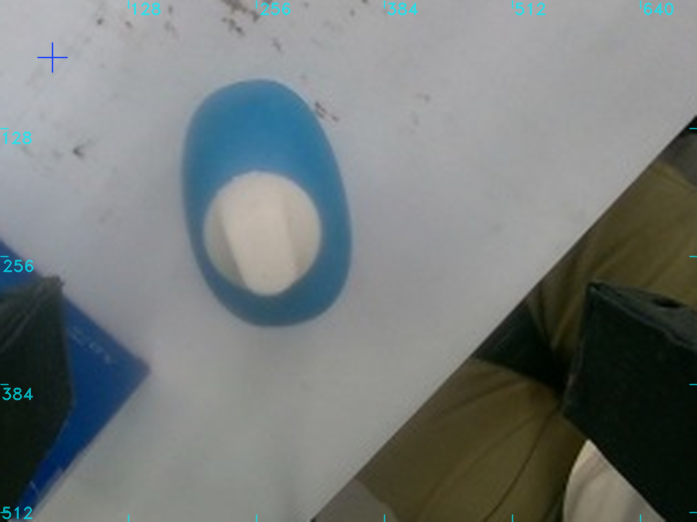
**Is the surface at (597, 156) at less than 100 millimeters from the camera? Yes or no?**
no

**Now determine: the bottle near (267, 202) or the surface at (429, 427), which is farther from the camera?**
surface at (429, 427)

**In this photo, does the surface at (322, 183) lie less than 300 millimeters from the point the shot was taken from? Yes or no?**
yes

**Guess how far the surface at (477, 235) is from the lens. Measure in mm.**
361

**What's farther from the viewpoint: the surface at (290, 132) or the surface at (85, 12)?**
surface at (85, 12)

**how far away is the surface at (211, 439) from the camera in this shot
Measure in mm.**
362

